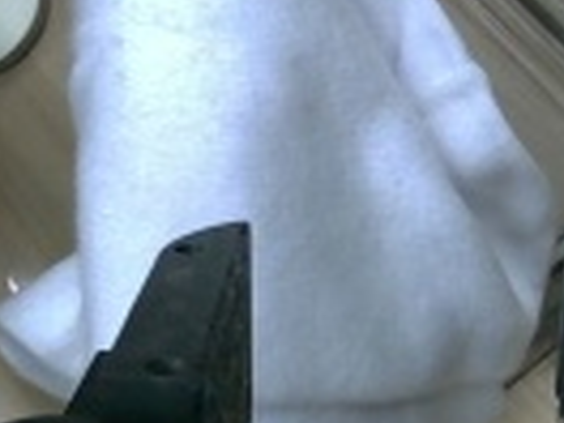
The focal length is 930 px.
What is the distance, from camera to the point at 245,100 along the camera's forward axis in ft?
0.372

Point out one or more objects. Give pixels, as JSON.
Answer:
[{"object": "sock", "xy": [279, 134]}]

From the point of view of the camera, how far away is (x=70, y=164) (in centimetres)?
22.3

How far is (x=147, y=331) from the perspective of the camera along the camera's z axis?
76mm

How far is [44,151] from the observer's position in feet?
0.745

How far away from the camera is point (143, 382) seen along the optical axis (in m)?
0.070

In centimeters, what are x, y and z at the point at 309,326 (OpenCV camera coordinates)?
(0.4, 1.4, 11.4)

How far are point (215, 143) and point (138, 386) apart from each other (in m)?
0.048

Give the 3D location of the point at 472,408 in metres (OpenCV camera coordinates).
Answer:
(0.033, 0.035, 0.160)

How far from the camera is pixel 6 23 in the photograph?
0.769ft

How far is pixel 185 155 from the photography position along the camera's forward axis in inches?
4.50

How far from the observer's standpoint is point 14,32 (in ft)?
0.764

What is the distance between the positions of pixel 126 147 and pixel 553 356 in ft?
0.327
